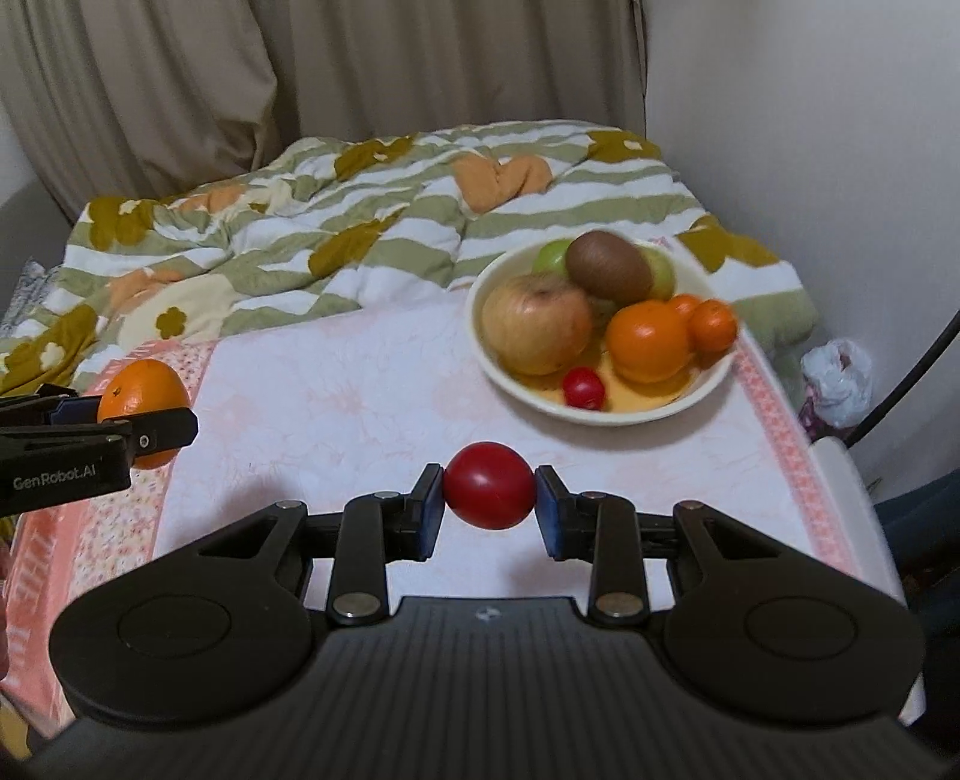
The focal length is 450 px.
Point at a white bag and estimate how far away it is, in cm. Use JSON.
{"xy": [837, 372], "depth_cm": 58.1}
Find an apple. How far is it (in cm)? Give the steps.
Location: (537, 330)
Edges: (479, 326), (593, 326)
Size in the image = 593 - 479 = 114 px
Physical size: about 7.4 cm
Distance from the camera = focal length * physical size / size in the image = 450 * 7.4 / 114 = 29.2 cm
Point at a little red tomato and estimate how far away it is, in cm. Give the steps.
Location: (584, 389)
Edges: (561, 388), (605, 388)
Size in the image = 605 - 561 = 44 px
Physical size: about 2.8 cm
Distance from the camera = focal length * physical size / size in the image = 450 * 2.8 / 44 = 28.6 cm
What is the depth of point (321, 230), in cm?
82.9
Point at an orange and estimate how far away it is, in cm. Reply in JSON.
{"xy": [141, 390], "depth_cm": 15.9}
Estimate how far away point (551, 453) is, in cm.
27.6
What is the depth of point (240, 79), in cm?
92.9
